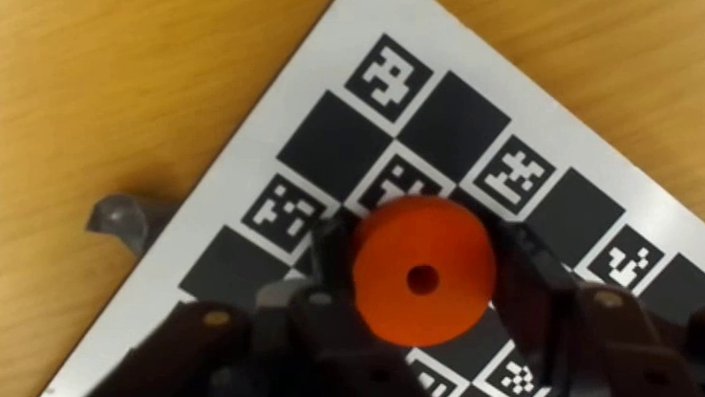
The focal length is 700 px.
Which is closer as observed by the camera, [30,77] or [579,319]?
[579,319]

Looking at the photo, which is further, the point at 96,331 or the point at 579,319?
the point at 96,331

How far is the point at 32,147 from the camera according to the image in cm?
17.3

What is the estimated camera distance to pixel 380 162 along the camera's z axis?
0.165m

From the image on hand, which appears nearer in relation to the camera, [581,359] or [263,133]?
[581,359]

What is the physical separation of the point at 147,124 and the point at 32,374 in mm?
80

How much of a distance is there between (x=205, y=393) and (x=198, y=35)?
3.76 inches

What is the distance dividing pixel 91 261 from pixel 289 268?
56mm

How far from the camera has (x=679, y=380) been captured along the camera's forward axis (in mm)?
101

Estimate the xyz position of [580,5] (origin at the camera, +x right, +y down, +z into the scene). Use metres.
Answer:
(0.056, -0.048, 0.177)

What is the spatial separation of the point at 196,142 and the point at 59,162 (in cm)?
3.6

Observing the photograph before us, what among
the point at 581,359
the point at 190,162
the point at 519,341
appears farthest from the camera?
the point at 190,162

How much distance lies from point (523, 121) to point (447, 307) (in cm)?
4.7

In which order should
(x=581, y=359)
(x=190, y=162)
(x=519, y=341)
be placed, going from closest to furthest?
(x=581, y=359) → (x=519, y=341) → (x=190, y=162)

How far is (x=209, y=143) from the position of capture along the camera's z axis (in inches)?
6.99

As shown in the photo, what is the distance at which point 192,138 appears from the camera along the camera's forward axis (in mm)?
177

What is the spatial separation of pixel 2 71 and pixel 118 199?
0.043 metres

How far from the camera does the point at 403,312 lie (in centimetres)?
16.0

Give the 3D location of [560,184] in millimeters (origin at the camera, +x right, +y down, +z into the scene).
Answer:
(50, -4, 175)

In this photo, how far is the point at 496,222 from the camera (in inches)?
6.85

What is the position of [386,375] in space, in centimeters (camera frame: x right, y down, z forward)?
(0.5, 2.4, 9.9)

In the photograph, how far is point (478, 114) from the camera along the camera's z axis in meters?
0.165

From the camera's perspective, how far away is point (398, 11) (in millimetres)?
153
